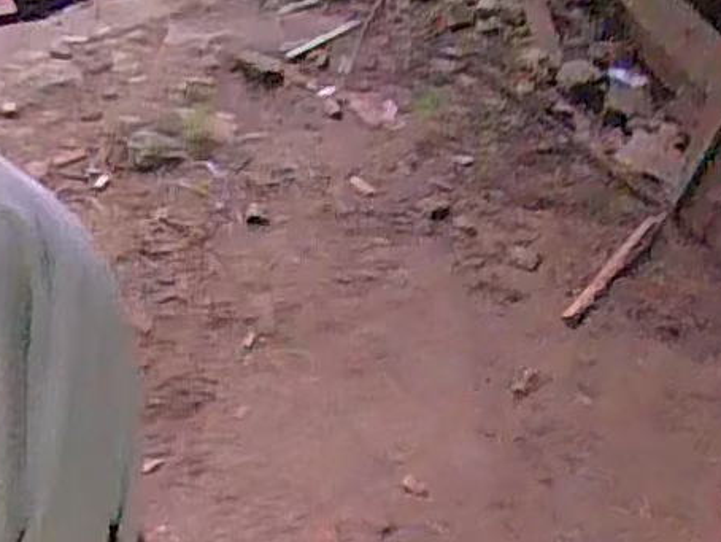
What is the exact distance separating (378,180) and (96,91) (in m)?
0.333

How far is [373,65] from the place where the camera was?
1.062 metres

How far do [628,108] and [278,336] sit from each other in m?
0.452

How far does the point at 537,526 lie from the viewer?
732mm

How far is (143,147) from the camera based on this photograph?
0.980 metres

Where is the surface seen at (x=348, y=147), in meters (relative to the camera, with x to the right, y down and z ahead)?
(-0.013, -0.133, 0.998)

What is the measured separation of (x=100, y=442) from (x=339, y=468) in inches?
7.88

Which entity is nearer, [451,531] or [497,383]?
[451,531]

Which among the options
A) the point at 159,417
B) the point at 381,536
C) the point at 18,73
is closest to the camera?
the point at 381,536

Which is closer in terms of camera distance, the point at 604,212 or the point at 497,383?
the point at 497,383

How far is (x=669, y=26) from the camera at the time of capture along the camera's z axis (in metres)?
1.004

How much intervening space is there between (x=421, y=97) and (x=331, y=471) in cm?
46.4

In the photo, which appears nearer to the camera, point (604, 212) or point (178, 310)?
point (178, 310)

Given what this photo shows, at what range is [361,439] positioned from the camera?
77.6 cm

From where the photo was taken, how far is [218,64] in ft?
3.402

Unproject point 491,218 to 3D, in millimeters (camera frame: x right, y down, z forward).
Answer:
(132, -53, 940)

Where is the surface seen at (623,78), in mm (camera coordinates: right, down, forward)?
(286, -209, 1019)

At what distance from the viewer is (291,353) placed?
0.839 meters

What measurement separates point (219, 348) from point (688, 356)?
43.0 centimetres

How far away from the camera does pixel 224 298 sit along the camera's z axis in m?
0.873

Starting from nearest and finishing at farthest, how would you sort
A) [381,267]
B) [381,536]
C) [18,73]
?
[381,536] → [381,267] → [18,73]

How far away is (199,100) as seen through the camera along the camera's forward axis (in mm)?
995

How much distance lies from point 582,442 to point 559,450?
0.022 meters
